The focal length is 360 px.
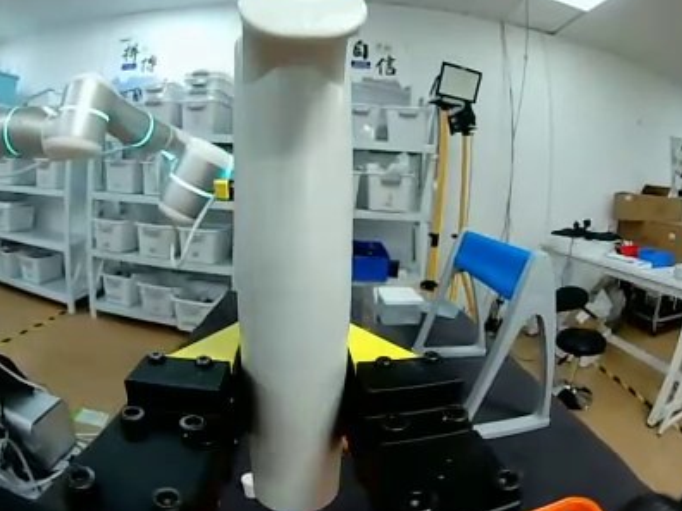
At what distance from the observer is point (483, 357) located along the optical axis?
0.72 metres

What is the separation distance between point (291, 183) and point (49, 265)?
339.8cm

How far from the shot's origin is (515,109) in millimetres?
2634

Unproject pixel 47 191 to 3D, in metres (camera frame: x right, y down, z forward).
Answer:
(-2.194, -0.388, 2.050)

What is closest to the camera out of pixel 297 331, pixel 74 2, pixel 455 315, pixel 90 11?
pixel 297 331

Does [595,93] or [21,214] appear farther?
[595,93]

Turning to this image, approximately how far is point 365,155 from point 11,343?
277.8 centimetres

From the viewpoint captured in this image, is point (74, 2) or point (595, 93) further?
point (595, 93)

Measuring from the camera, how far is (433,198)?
2131mm

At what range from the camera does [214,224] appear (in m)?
2.45

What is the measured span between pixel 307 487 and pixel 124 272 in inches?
117.45

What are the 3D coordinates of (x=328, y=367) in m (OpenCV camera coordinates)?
(-0.002, 0.025, 0.079)

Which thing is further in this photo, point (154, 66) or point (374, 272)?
point (154, 66)

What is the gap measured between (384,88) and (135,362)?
2.58 metres

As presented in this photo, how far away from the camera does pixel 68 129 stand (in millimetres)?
552

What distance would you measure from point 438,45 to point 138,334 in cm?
317.0

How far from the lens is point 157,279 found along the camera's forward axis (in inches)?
97.24

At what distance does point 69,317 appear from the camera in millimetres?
2160

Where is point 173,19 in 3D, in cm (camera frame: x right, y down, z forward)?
(-140.7, -197.8, 236.7)

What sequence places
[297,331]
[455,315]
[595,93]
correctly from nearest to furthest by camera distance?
[297,331]
[455,315]
[595,93]

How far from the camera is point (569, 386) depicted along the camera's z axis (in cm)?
173.9

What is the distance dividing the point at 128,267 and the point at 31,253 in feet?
3.41

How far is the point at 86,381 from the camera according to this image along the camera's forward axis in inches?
59.94
